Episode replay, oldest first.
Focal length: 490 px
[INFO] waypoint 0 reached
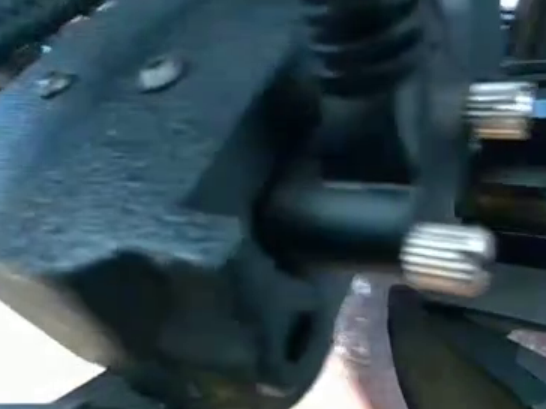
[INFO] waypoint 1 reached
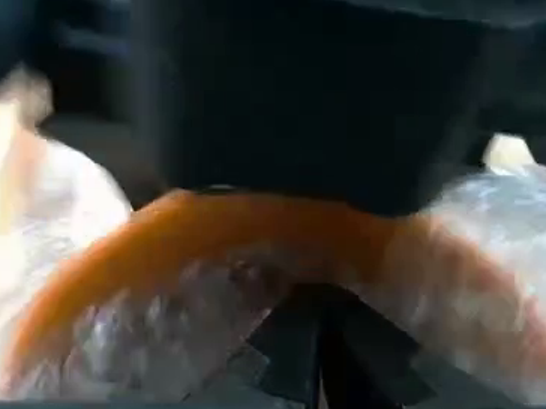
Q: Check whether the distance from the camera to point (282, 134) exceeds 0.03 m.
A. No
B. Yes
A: B
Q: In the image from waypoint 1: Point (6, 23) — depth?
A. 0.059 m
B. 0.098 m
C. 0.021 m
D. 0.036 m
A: B
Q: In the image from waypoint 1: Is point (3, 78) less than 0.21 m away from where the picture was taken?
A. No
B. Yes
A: B
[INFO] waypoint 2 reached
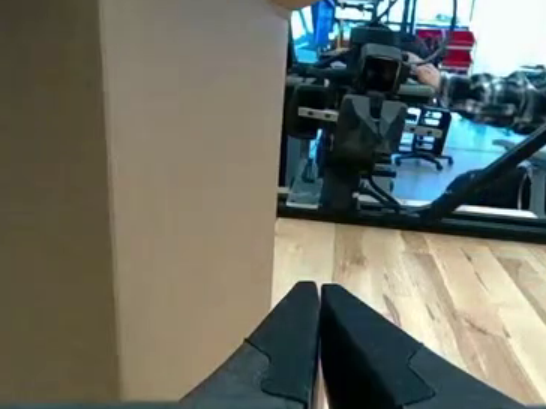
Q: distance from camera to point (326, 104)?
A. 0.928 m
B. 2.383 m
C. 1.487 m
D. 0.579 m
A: D
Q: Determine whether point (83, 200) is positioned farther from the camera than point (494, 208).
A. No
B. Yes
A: A
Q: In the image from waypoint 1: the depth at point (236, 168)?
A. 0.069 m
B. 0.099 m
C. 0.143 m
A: A
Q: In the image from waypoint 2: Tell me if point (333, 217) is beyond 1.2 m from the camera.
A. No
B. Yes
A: A
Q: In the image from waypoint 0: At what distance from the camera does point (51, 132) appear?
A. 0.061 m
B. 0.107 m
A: A
